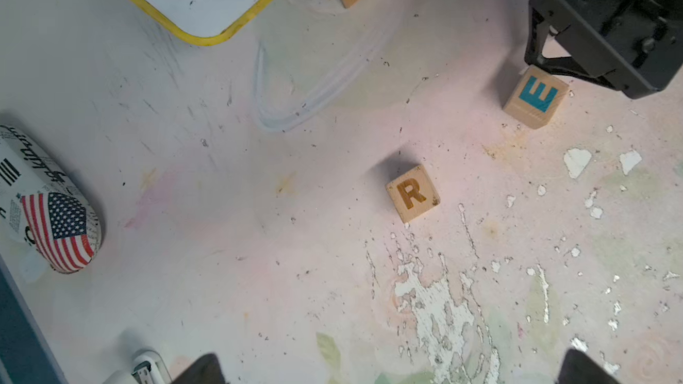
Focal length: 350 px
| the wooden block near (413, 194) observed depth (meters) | 0.245 |
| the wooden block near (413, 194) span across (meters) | 0.030 |
